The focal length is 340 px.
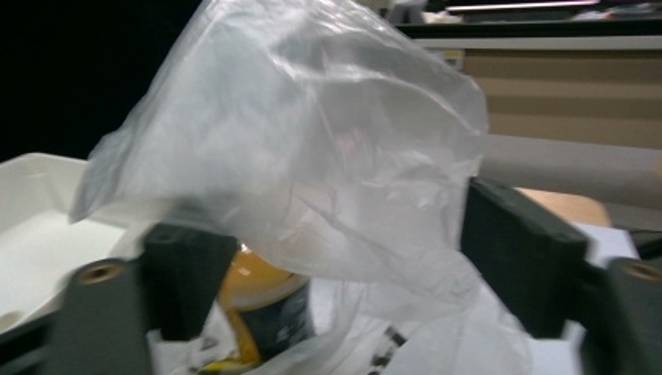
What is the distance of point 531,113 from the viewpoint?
1.351 metres

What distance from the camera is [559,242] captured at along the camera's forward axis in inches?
2.68

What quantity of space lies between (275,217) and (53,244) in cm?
46.1

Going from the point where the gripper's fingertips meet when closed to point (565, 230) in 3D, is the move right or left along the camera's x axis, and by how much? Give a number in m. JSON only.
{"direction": "right", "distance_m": 0.041}

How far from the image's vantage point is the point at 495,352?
0.831 ft

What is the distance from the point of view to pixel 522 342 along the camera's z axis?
0.841 ft

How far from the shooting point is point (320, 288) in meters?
0.308

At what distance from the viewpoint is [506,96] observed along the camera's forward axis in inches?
53.55

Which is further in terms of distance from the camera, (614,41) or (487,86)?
(487,86)

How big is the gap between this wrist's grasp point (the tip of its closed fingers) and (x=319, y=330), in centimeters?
19.2

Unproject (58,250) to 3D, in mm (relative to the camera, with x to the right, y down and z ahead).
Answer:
(-321, 75, 397)

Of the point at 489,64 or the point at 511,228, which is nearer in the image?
the point at 511,228

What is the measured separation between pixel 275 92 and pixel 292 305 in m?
0.134

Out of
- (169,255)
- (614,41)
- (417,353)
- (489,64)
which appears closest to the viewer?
(169,255)

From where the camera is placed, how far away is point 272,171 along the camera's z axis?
0.264ft

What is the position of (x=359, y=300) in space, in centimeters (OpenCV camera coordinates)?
(2.5, 9.7, 28.8)

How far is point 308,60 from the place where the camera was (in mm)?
85

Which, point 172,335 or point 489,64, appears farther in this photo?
point 489,64

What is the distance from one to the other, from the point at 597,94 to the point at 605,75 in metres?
0.067

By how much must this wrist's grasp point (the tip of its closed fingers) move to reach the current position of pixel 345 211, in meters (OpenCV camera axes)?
(-0.005, 0.000, -0.020)

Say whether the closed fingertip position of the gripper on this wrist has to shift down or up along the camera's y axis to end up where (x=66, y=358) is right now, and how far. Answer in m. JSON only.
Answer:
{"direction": "down", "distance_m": 0.017}

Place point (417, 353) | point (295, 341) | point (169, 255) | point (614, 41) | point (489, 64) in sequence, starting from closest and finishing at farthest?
point (169, 255) → point (295, 341) → point (417, 353) → point (614, 41) → point (489, 64)

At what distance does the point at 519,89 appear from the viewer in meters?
1.331

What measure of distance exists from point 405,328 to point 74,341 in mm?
258

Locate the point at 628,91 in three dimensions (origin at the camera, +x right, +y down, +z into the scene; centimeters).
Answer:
(105.1, -33.7, 118.8)

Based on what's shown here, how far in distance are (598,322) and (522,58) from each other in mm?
1486
